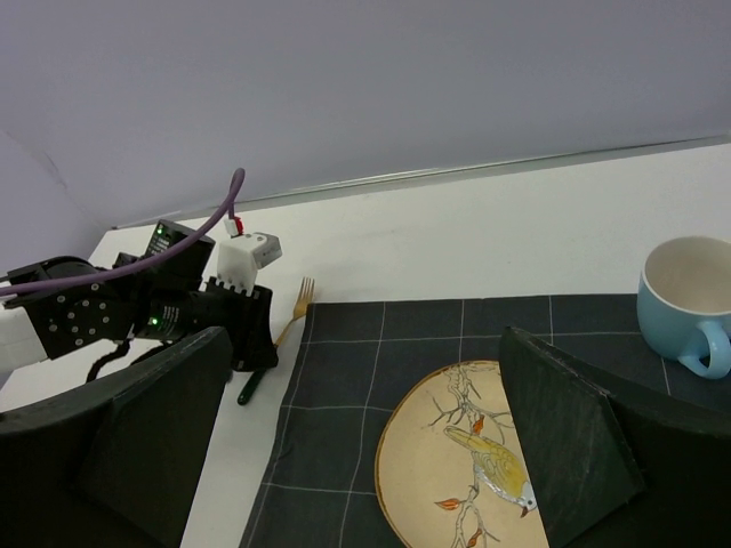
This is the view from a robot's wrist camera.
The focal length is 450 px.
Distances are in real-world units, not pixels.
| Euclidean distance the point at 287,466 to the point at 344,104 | 0.490 m |
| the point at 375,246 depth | 0.652 m |
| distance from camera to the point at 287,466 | 0.482 m |
